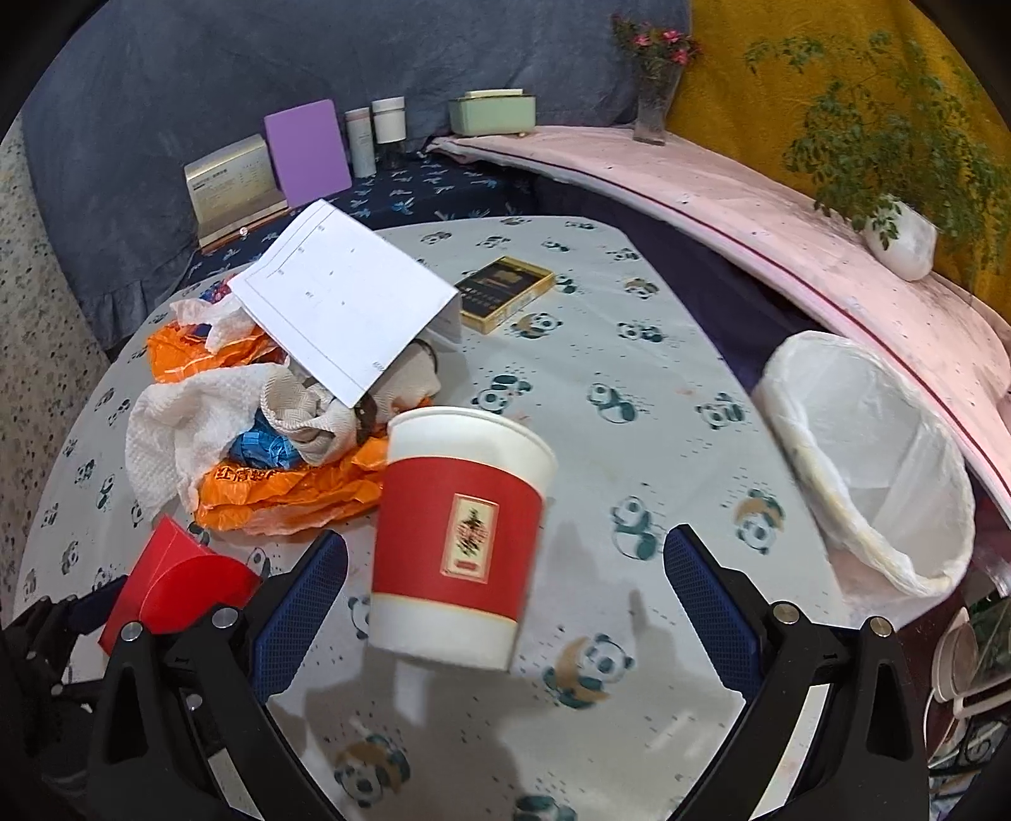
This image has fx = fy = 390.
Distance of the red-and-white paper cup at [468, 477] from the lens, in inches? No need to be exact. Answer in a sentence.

The camera is separated from the red-and-white paper cup at [468, 477] by 5 in.

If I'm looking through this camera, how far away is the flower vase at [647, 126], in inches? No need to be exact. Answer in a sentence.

In this image, the depth of the flower vase at [647, 126] is roughly 32 in.

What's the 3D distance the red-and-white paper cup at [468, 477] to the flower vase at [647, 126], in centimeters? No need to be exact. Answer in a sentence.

A string stretched from the red-and-white paper cup at [468, 477] to the flower vase at [647, 126] would measure 117 cm.

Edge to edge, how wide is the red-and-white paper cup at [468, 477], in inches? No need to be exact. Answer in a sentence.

Edge to edge, the red-and-white paper cup at [468, 477] spans 2 in.

